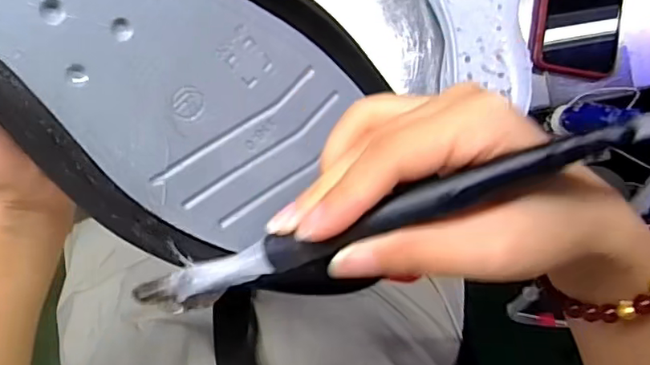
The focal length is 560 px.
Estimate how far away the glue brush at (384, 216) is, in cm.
19.0
